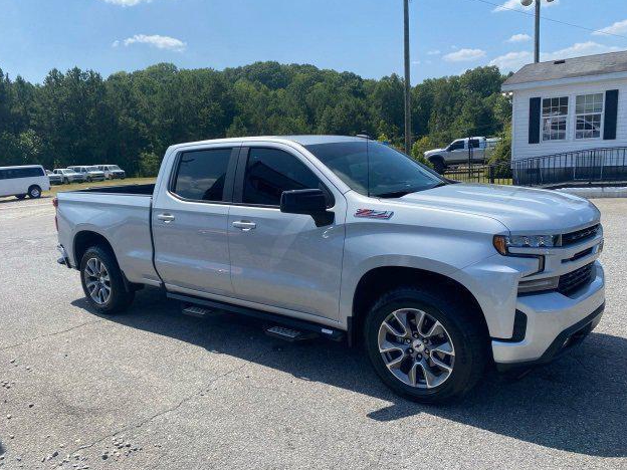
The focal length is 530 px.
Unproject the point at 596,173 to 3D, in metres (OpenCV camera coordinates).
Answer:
(8.77, -1.92, 16.62)

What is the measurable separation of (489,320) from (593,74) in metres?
15.9

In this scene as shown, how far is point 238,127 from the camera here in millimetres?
73220

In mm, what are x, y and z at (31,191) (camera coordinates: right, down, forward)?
(-16413, -2546, 31021)

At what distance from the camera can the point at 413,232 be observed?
3682 mm

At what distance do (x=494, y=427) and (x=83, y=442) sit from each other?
2.71m

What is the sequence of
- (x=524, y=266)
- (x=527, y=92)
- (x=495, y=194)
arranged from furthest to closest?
(x=527, y=92), (x=495, y=194), (x=524, y=266)

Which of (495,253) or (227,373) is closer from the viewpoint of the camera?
(495,253)

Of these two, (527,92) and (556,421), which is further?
(527,92)

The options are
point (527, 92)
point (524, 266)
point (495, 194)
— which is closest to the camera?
point (524, 266)

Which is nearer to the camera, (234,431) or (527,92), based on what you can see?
(234,431)

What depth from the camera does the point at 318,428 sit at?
11.8 feet

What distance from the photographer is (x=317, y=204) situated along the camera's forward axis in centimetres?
392

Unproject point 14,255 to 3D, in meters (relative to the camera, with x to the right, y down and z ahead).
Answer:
(-6.08, 0.42, 10.82)

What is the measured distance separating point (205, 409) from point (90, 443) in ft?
2.59

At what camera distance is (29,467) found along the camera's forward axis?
129 inches

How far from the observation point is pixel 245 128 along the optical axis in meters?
73.9

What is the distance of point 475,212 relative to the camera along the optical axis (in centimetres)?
357

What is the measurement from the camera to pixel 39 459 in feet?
11.1

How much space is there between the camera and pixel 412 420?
3632 mm

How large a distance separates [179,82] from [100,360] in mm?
76864

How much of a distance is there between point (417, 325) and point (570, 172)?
1538 centimetres

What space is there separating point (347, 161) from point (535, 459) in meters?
2.61
